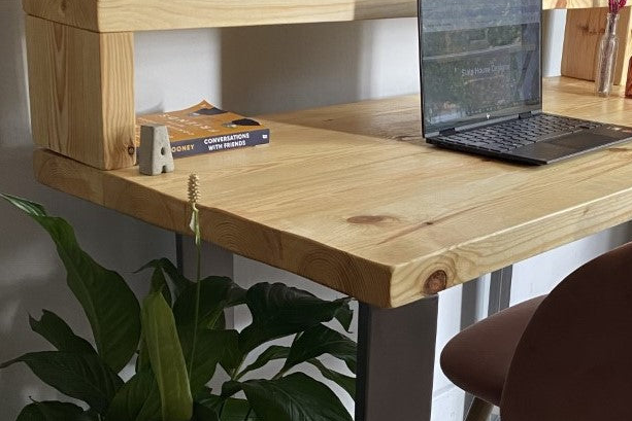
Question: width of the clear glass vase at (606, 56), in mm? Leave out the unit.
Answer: 37

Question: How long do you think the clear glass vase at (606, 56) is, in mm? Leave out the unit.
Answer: 163

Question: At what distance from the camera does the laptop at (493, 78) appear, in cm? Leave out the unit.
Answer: 259.0

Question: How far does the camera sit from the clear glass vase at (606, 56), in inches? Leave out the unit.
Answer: 116.8

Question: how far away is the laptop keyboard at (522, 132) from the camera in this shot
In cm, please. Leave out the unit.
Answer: 256.5

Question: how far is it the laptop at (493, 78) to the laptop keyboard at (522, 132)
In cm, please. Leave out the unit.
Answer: 10.5

